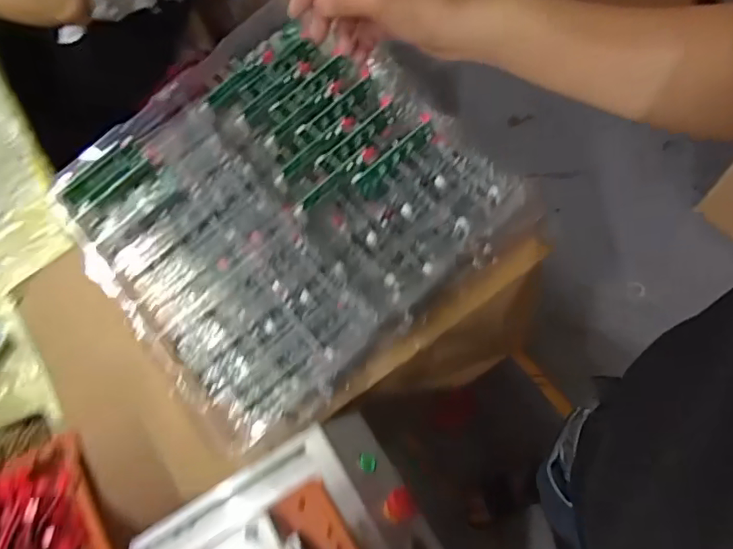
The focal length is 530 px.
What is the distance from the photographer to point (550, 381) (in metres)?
1.399

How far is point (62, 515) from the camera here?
1.561ft

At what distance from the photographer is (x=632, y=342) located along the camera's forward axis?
4.648 feet

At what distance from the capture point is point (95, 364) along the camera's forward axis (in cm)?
70.0

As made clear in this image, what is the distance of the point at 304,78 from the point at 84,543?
0.504 m

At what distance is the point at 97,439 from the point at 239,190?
365 mm

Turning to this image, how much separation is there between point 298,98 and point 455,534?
1.092 m

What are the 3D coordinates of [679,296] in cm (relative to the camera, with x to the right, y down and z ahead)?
(87.8, 6.1, 142.9)

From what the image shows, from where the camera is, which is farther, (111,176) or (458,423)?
(458,423)

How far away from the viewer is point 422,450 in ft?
4.561

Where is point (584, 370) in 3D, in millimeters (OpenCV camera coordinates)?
(602, 264, 1404)

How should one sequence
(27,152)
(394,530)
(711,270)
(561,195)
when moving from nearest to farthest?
(394,530), (27,152), (711,270), (561,195)

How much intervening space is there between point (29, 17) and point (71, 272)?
1.856ft

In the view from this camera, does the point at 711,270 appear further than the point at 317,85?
Yes

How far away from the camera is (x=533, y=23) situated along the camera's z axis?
396mm

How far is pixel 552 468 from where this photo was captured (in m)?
0.575

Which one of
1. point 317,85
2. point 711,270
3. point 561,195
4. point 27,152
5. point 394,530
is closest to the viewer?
point 394,530

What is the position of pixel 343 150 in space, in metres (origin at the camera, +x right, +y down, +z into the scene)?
(-0.023, -0.126, 0.552)

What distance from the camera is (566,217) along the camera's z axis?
1.625m

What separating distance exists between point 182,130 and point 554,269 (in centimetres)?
120.7

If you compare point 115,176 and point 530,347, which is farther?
point 530,347

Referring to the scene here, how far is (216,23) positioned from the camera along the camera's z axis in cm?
153.7

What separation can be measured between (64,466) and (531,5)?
1.837 ft
